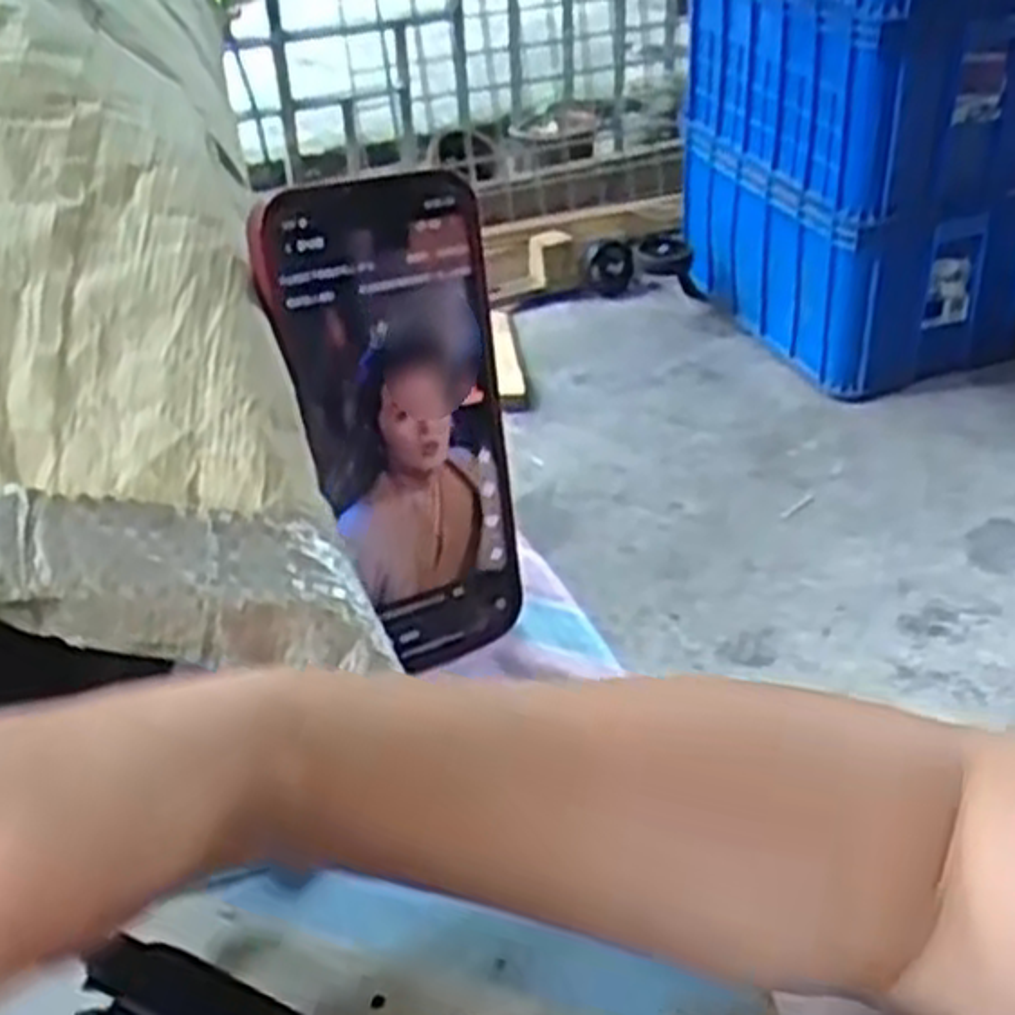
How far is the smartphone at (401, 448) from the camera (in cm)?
42.0
